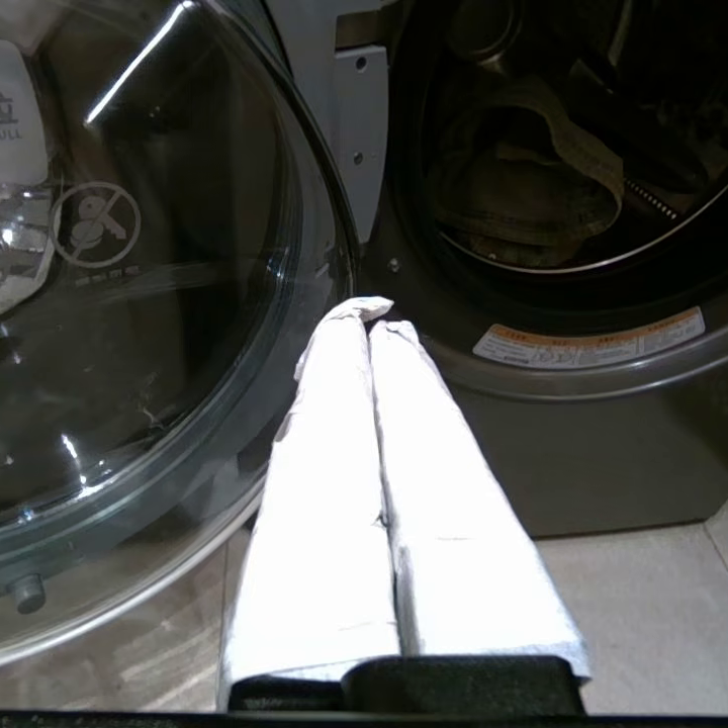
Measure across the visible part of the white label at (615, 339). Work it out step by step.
Physical size ≈ 23.9 cm
Edge pixels: (473, 352), (704, 332)
Size in pixels = sqrt((704 - 473)^2 + (352 - 332)^2) = 232 px
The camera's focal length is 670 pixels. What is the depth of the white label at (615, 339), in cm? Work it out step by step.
Distance from the camera = focal length * physical size / size in pixels = 670 * 23.9 / 232 = 69.0 cm
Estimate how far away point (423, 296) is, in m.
0.64
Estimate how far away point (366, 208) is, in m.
0.48
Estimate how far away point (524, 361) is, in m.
0.69
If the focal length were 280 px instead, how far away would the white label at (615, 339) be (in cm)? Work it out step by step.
Distance from the camera = focal length * physical size / size in pixels = 280 * 23.9 / 232 = 28.8 cm
